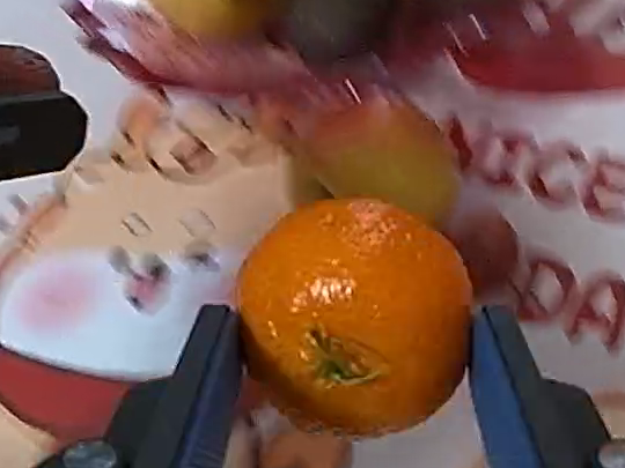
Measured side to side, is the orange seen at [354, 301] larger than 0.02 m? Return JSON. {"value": true}
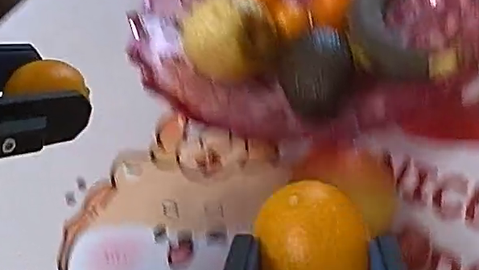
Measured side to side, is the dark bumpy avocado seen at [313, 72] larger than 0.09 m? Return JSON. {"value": false}
